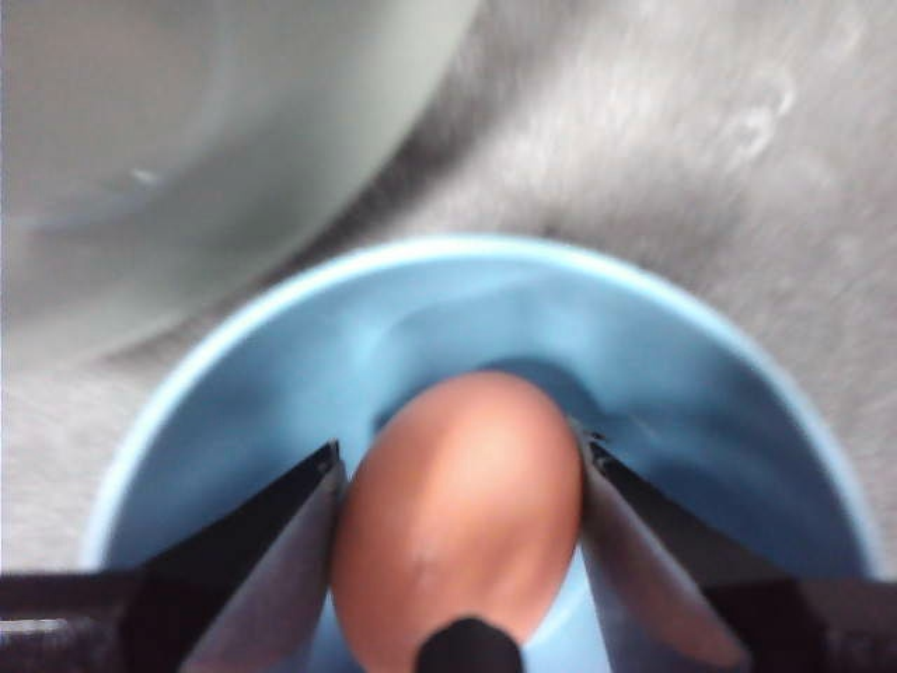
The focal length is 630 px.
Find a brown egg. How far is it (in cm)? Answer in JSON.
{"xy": [459, 525], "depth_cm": 10.0}
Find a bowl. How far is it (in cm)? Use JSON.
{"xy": [316, 363], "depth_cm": 11.8}
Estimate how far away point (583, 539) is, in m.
0.12
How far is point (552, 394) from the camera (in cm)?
13.7
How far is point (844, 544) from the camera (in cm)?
9.4
